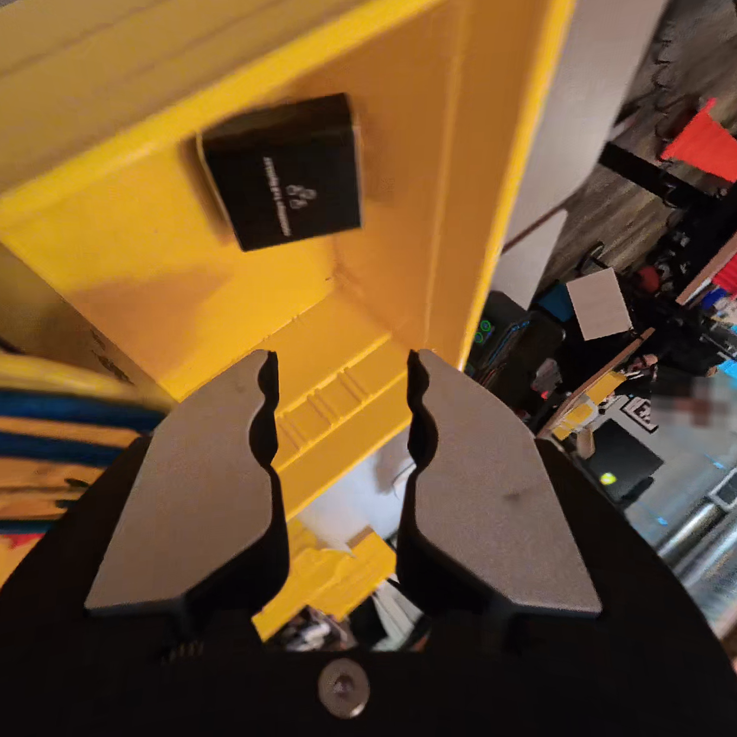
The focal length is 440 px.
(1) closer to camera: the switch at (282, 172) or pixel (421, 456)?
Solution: It looks like pixel (421, 456) is nearer.
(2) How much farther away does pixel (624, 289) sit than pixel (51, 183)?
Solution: The gap is 142 inches.
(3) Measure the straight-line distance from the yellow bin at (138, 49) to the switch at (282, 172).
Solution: Best guess: 3 inches.
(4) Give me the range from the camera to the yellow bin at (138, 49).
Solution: It's 3 inches away.
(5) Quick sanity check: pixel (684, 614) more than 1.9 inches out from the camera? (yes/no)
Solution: yes
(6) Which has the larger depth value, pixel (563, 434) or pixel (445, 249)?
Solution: Pixel (563, 434).
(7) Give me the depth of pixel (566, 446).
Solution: 140 inches.
